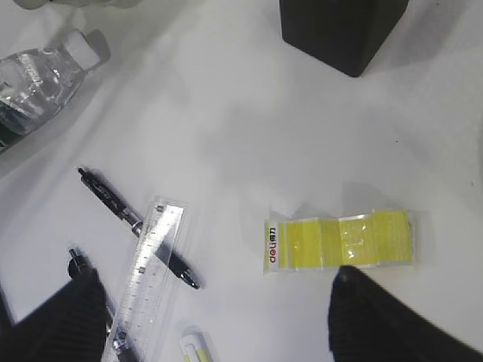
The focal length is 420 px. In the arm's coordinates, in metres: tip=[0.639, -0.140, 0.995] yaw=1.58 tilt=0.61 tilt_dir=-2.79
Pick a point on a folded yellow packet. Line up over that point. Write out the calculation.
Folded yellow packet: pixel (340, 240)
Spot straight below the gripper: (268, 260)
Offset right in the image ≈ 0.052 m
Offset up in the image ≈ 0.015 m
Image right, in the arm's axes = (cos(yaw), sin(yaw)) = (cos(1.58), sin(1.58)) = (-0.009, 1.000)
Image up, in the arm's axes = (-sin(yaw), cos(yaw)) = (-1.000, -0.009)
Move = offset right * image right + offset up * image up = 0.052 * (-0.009, 1.000) + 0.015 * (-1.000, -0.009) = (-0.015, 0.052) m
New position = tip + move = (0.639, -0.140) + (-0.015, 0.052) = (0.624, -0.088) m
Length of the move = sqrt((-0.015)^2 + 0.052^2) = 0.054 m
Lined up before the move (within 0.02 m)? 0.054 >= 0.02, so no
